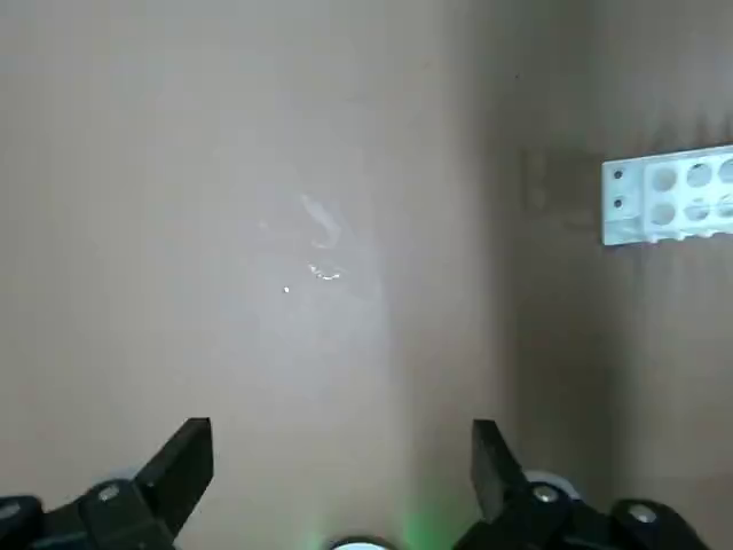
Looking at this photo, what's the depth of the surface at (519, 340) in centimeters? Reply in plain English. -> Its depth is about 58.7 centimeters.
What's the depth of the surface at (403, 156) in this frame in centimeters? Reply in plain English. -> It's about 53.1 centimeters away.
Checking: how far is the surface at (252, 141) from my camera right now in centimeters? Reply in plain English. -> About 53.8 centimeters from the camera.
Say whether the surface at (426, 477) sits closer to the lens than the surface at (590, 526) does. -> no
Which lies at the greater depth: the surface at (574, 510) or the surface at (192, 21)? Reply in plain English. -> The more distant is the surface at (192, 21).
